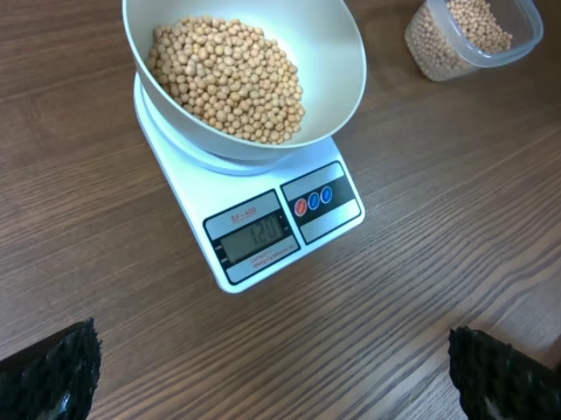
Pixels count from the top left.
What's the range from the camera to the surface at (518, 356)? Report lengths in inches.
3.0
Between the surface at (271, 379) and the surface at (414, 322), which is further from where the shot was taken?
surface at (414, 322)
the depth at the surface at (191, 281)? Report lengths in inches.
11.4
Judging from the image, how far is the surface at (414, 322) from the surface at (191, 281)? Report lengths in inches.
8.4
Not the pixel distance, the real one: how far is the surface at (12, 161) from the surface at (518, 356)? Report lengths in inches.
12.3
